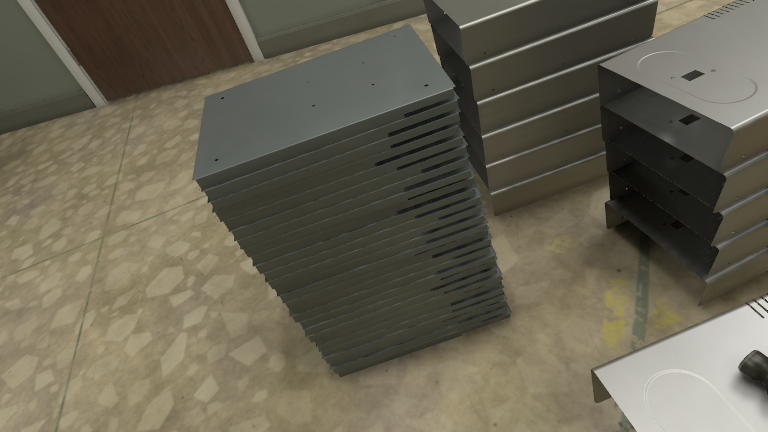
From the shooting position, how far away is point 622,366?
593mm

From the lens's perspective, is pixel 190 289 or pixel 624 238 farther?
pixel 190 289

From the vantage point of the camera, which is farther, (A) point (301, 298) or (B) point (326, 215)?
(A) point (301, 298)

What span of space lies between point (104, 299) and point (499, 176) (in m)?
1.102

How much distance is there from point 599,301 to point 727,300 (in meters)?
0.211

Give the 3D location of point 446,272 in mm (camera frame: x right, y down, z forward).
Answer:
(108, 98, 861)

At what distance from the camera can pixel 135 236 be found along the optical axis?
1.551 meters

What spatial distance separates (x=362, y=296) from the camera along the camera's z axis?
859 mm

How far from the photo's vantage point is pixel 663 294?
0.933 meters

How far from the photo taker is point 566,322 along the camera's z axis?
945mm

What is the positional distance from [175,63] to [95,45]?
0.349 meters

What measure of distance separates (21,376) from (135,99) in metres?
1.541

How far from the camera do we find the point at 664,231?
93.8 cm

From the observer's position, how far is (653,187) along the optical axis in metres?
0.917

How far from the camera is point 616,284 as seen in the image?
0.975 metres

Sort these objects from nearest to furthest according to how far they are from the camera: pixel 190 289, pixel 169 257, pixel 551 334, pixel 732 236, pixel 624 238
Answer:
pixel 732 236 → pixel 551 334 → pixel 624 238 → pixel 190 289 → pixel 169 257

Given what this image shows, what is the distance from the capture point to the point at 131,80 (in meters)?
2.397

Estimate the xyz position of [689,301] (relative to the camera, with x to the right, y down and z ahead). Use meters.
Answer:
(0.557, 0.156, 0.910)

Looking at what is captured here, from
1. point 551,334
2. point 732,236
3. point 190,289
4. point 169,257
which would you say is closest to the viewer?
point 732,236

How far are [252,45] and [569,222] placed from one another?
173.5cm

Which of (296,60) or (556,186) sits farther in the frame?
(296,60)

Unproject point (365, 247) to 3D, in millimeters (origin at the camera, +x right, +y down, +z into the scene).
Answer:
(-29, 50, 788)

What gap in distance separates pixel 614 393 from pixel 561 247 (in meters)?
0.534
